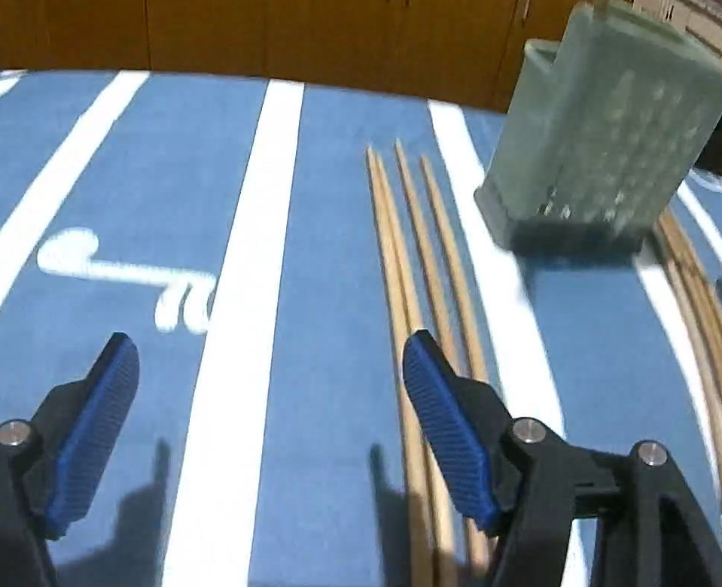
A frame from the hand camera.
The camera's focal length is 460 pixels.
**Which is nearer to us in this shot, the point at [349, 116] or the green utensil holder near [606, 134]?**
green utensil holder near [606, 134]

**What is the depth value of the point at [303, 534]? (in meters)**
0.147

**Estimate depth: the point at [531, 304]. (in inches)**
9.4

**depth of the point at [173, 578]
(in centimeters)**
12.6

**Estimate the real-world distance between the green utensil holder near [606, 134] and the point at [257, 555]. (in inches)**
9.4

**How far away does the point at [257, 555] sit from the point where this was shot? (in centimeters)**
13.9

